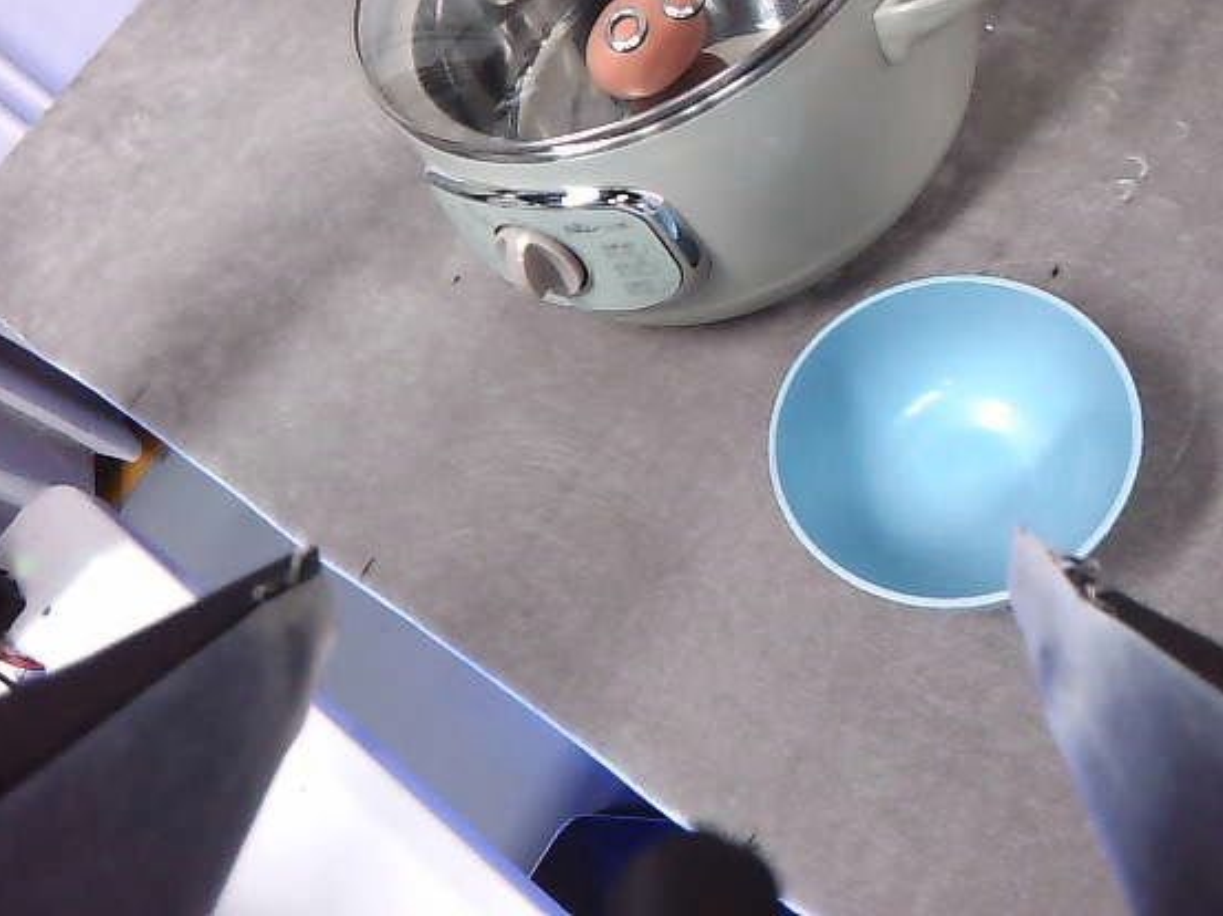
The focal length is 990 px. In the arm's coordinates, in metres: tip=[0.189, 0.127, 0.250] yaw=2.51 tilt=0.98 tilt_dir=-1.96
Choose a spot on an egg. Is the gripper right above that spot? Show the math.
Egg: pixel (642, 45)
Spot straight below the gripper: (918, 844)
Error right in the image ≈ -0.069 m
Error up in the image ≈ 0.306 m
Image right, in the arm's axes = (cos(yaw), sin(yaw)) = (cos(2.51), sin(2.51)) = (-0.807, 0.590)
Image up, in the arm's axes = (-sin(yaw), cos(yaw)) = (-0.590, -0.807)
Move = error right * image right + error up * image up = -0.069 * (-0.807, 0.590) + 0.306 * (-0.590, -0.807) = (-0.125, -0.288) m
Target = tip + move = (0.189, 0.127) + (-0.125, -0.288) = (0.064, -0.161) m
Length of the move = sqrt((-0.125)^2 + (-0.288)^2) = 0.314 m
Lined up (within 0.02 m)? 0.314 >= 0.02, so no
